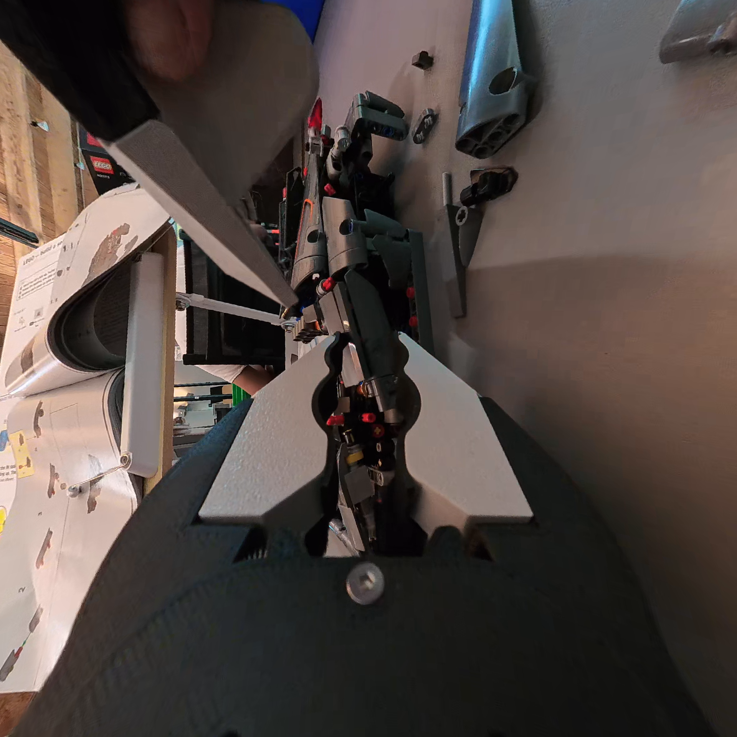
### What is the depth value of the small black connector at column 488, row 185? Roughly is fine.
116 mm

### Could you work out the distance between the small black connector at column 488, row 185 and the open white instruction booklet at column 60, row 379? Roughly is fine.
366 mm

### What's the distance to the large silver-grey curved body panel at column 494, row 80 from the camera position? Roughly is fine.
107 mm

